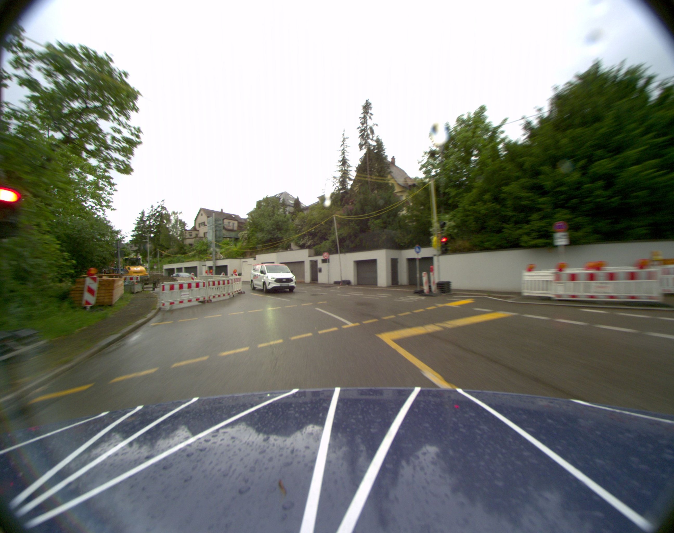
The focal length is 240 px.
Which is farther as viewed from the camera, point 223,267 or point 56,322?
point 223,267

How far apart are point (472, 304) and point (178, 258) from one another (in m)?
58.2

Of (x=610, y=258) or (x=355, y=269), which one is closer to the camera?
(x=610, y=258)

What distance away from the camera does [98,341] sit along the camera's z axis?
216 inches

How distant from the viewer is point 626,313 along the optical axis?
658 cm

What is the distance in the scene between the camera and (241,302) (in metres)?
12.2

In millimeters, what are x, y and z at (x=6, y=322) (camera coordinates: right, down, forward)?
(-7738, 1241, 5513)

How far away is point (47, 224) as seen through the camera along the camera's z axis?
5.72 meters

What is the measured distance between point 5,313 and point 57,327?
91 cm

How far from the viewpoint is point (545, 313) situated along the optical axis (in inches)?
288

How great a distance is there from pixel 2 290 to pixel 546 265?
17.9 m

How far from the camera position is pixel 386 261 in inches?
683

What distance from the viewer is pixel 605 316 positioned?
6.58 metres

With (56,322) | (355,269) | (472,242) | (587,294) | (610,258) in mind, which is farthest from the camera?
(355,269)

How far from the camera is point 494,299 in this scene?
1063cm

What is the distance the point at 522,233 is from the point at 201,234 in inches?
2698

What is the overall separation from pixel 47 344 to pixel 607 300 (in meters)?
14.6

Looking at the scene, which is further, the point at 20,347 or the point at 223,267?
the point at 223,267

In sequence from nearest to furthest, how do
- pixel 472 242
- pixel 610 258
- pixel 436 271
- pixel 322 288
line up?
pixel 610 258, pixel 472 242, pixel 436 271, pixel 322 288

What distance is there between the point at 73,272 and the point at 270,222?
27.8 m

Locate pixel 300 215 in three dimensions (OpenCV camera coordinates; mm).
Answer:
(-5097, -7310, 32208)

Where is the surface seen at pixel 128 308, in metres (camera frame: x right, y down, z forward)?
(-8.92, 1.67, 10.07)

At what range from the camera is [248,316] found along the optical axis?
8329mm
